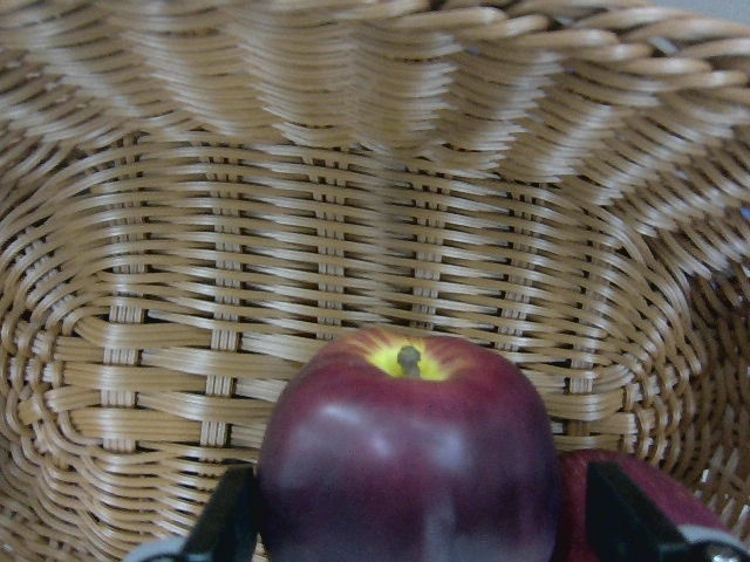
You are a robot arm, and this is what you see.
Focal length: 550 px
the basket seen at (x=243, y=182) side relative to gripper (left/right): left
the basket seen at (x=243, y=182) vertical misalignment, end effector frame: up 87 mm
